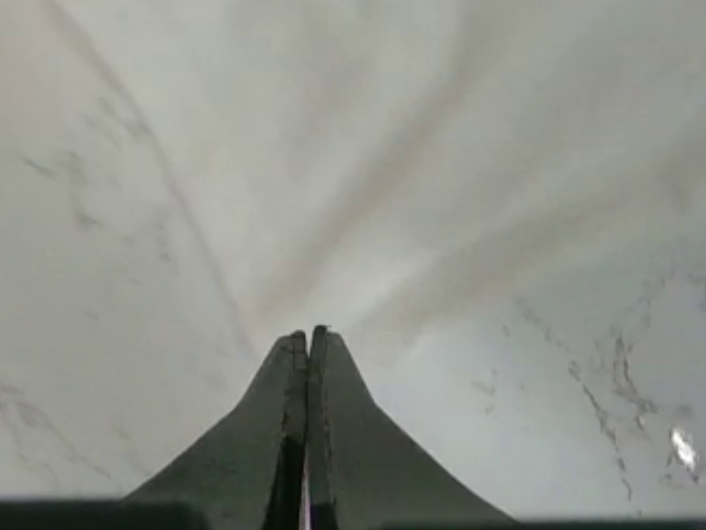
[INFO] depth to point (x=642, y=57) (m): 0.197
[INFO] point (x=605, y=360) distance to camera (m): 0.221
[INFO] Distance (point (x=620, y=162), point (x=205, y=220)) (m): 0.115
